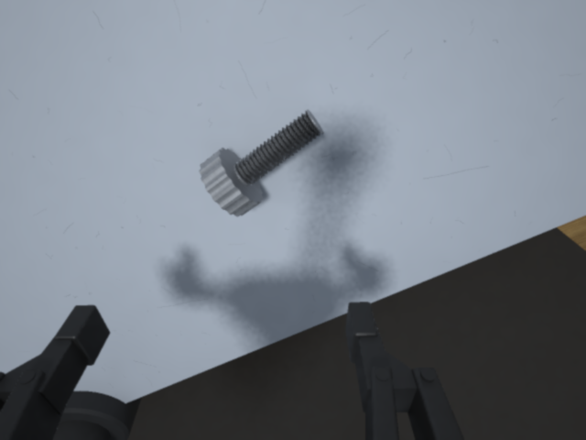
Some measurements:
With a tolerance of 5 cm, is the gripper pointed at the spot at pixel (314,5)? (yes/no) No
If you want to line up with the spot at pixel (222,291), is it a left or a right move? Left
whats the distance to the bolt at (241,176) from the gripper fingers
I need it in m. 0.079 m
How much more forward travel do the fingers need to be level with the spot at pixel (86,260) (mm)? 90 mm
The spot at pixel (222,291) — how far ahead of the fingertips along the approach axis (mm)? 93 mm
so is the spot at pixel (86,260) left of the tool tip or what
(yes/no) Yes
